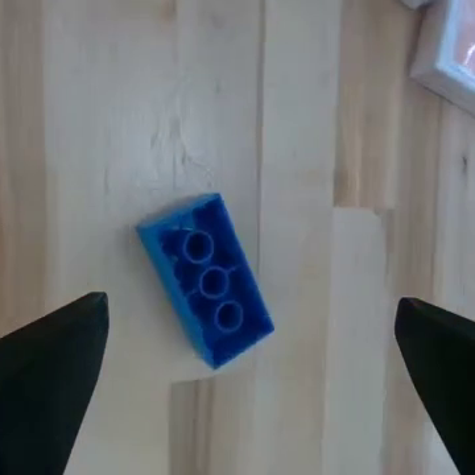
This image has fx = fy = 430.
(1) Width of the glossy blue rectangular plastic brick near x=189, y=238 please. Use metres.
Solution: 0.034 m
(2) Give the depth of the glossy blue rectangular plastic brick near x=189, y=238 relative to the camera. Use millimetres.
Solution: 165 mm
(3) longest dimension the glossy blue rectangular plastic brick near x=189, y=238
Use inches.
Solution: 2.5 in
